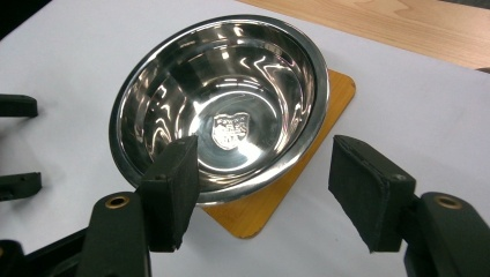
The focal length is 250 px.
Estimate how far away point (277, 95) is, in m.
0.183
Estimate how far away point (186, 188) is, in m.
0.084
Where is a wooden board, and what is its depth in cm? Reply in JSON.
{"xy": [272, 202], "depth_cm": 15.9}
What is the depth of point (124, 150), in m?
0.147
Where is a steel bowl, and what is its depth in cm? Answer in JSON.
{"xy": [223, 109], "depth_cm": 19.9}
